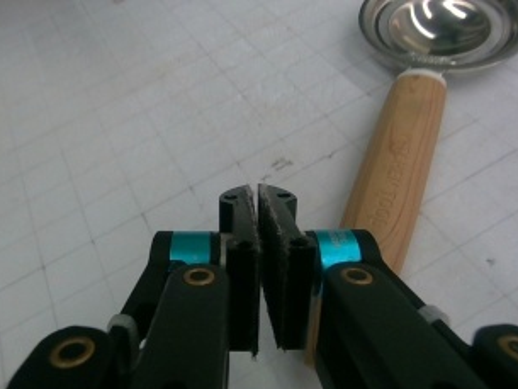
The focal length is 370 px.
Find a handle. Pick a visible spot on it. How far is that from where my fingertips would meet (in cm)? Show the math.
Where the fingertips would meet: pixel (245, 231), depth ≈ 11.2 cm
Handle: pixel (386, 191), depth ≈ 12.3 cm
Forward = object depth − fingertip depth = 12.3 − 11.2 = 1.1 cm
Right of the fingertips ≈ 4.8 cm
Down from the fingertips ≈ -1.3 cm
Distance = √(forward² + right² + down²) = √(1.1² + 4.8² + (-1.3)²) = 5.1 cm
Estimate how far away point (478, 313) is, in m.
0.115
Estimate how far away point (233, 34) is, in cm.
21.2
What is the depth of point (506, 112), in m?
0.150
